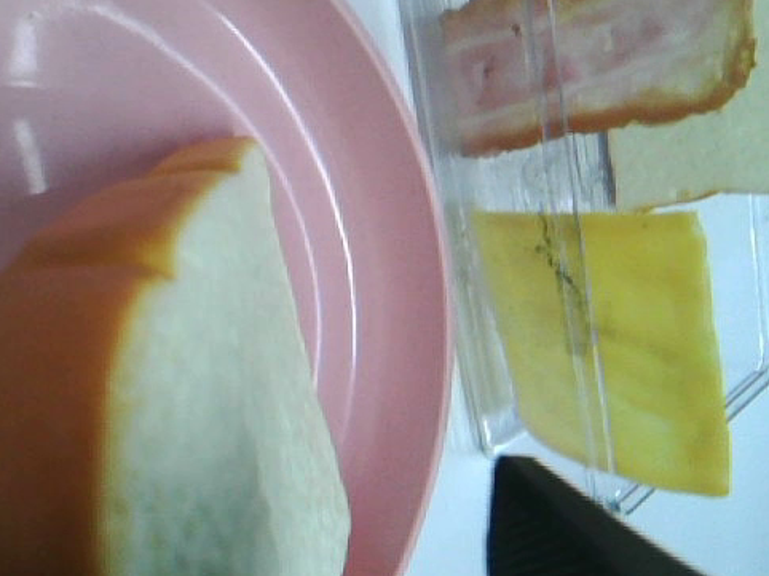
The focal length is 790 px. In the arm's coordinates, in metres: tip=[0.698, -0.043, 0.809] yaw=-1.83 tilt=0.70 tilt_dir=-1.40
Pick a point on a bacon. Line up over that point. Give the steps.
Bacon: at (650, 43)
Going straight down, the gripper lands at: (74, 423)
Offset right in the image ≈ 0.112 m
Offset up in the image ≈ 0.089 m
Image right, in the arm's axes = (cos(yaw), sin(yaw)) = (cos(-1.83), sin(-1.83)) = (-0.256, -0.967)
Image up, in the arm's axes = (-sin(yaw), cos(yaw)) = (0.967, -0.256)
Move = offset right × image right + offset up × image up = 0.112 × (-0.256, -0.967) + 0.089 × (0.967, -0.256) = (0.057, -0.131) m
Goal = tip + move = (0.698, -0.043) + (0.057, -0.131) = (0.755, -0.174) m
Distance to move = √(0.057² + (-0.131)²) = 0.143 m
Lined up before the move (within 0.02 m)? 0.143 ≥ 0.02, so no
